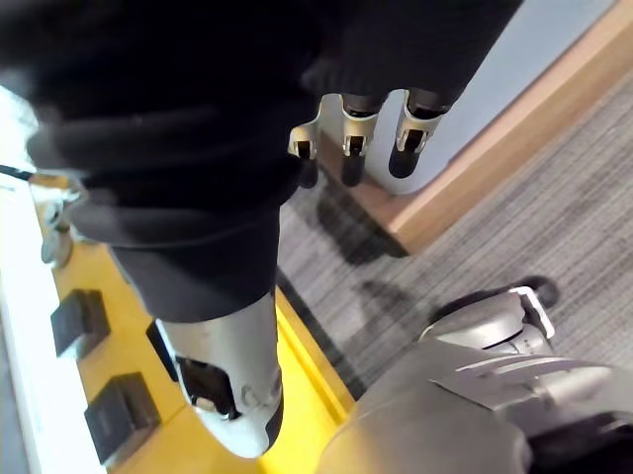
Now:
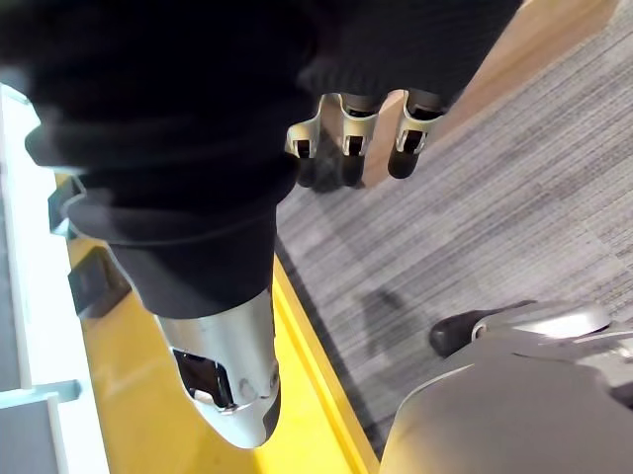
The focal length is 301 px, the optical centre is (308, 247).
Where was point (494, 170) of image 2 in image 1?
[566, 228]
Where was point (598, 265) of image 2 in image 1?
out of view
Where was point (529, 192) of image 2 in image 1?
[616, 251]
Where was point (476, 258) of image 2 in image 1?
[569, 336]
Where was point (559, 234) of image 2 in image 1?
out of view
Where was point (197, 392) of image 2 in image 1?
on the gripper
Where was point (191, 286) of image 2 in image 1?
on the gripper
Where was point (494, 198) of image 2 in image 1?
[575, 262]
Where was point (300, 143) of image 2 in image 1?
on the gripper
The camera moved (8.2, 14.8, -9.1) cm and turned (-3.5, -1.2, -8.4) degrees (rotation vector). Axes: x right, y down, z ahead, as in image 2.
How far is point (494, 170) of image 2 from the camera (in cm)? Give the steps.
In image 1: (566, 228)
Lens distortion: small
Without the rotation = (566, 228) rotated by (3.5, 1.2, 8.4) degrees = (579, 248)
Shift in x = 579 - 494 = 85 px
Pixels from centre = 579 - 308 = 271 px
Depth = (focal length * move right - pixels from centre * move ahead) / shift = (301 * 8.2 - 271 * (-9.1)) / 85 = (2468.2 - (-2466.1)) / 85 = 4934.3 / 85 = 58.1 cm
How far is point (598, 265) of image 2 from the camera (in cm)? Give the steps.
In image 1: out of view, so can't triangulate
Depth by eye: about 47.6 cm
